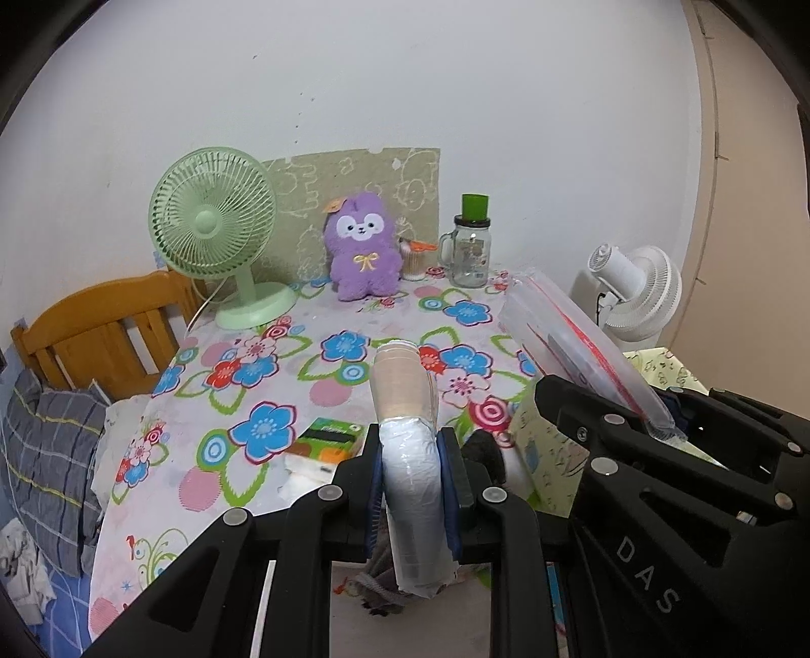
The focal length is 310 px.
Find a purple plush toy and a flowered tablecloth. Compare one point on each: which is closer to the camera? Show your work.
Purple plush toy: at (361, 248), depth ≈ 54.8 cm
Flowered tablecloth: at (264, 383), depth ≈ 38.9 cm
Depths: 38.9 < 54.8
Answer: flowered tablecloth
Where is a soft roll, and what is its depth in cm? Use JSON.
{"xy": [405, 383], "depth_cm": 11.7}
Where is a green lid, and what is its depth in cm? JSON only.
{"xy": [475, 207], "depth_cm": 53.2}
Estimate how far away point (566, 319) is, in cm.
11.9
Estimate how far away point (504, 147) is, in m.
0.584
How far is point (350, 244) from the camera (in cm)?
54.9
